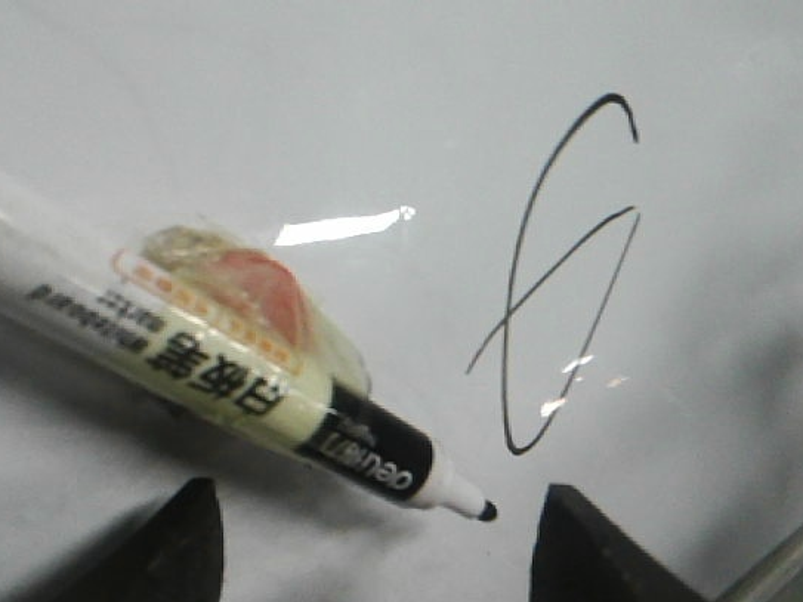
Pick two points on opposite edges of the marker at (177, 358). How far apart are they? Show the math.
Actual span ≈ 1.6 cm
Edges: (157, 393), (213, 298)
Span in the image = √((213 − 157)² + (393 − 298)²) = 110 px
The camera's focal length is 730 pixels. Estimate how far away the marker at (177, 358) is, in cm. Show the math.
Depth = focal length × actual span / span in the image = 730 × 1.6 / 110 = 10.6 cm
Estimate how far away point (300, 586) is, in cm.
15.2
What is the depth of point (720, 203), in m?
0.246
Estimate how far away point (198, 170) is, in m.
0.126
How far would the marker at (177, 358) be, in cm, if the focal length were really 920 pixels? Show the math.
Depth = focal length × actual span / span in the image = 920 × 1.6 / 110 = 13.4 cm
